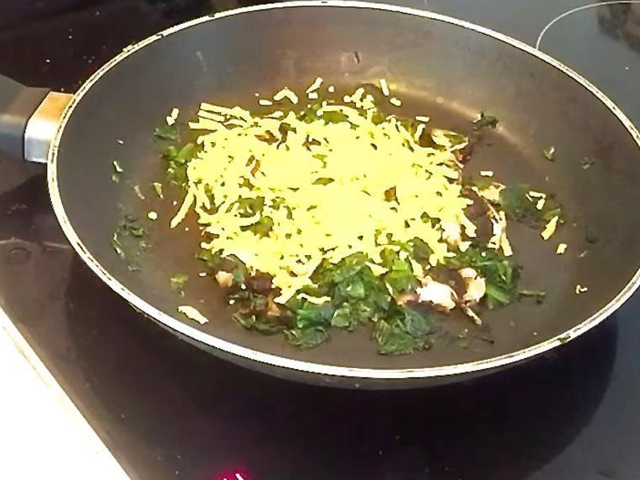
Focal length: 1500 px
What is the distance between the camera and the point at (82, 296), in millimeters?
708 mm.
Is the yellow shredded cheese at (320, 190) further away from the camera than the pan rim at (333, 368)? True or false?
True.
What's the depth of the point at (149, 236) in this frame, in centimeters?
75.0 cm.
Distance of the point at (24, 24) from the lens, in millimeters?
895 mm.
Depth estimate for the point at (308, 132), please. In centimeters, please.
80.9 cm.
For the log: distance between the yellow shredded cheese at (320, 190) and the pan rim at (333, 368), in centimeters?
16.0 cm.
